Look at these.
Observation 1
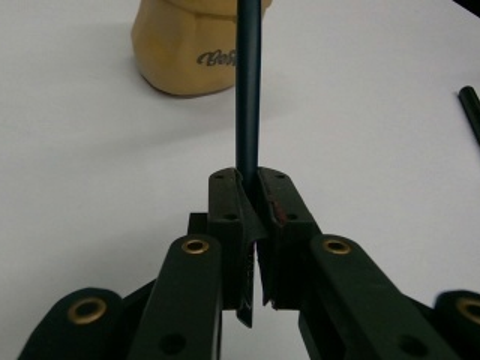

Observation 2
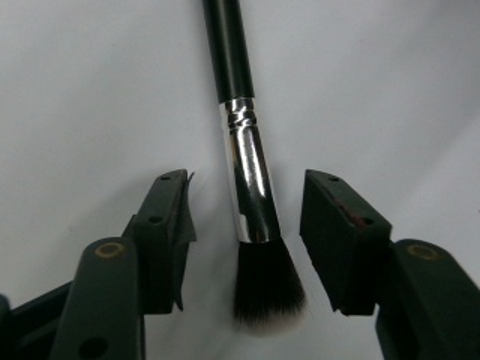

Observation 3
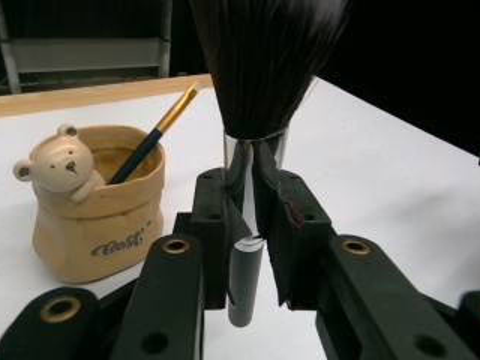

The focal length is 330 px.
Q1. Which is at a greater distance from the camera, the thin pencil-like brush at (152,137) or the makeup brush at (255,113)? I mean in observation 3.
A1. the thin pencil-like brush

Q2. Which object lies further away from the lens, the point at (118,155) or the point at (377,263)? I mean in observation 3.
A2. the point at (118,155)

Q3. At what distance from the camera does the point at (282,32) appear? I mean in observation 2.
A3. 4.5 in

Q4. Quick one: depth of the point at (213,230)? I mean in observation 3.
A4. 3.0 in

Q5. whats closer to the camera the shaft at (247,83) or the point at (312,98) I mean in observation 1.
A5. the shaft at (247,83)

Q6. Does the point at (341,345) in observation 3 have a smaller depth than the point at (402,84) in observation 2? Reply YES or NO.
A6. YES

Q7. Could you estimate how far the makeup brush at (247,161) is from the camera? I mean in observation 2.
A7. 4.0 in

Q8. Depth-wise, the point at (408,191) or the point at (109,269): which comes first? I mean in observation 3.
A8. the point at (109,269)

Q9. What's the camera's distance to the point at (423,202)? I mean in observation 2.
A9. 5.1 in

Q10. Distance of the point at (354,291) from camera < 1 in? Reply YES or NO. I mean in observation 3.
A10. NO

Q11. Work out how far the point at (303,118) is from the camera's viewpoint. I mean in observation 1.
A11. 9.5 in

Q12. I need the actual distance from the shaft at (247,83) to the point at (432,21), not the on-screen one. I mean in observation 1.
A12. 18.5 in

